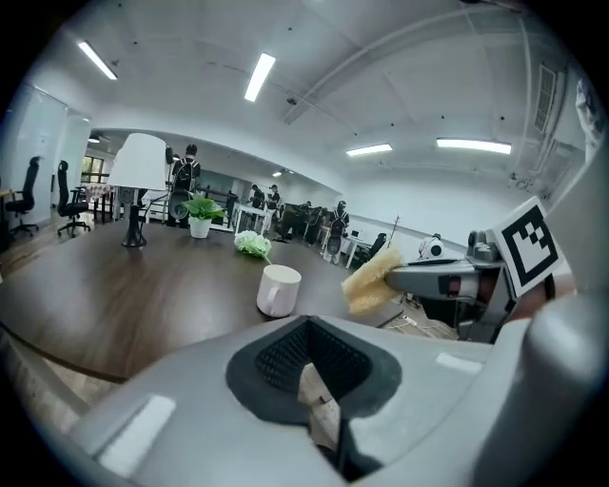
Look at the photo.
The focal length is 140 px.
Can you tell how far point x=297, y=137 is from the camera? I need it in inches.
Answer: Approximately 137 inches.
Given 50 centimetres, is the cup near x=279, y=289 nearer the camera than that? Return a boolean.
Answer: True
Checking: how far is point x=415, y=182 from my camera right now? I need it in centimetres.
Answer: Approximately 304 centimetres.
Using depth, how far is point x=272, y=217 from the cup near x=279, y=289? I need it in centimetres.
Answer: Approximately 403 centimetres.
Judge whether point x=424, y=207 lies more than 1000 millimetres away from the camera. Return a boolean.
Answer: True
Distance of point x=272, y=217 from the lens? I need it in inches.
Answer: Approximately 161 inches.
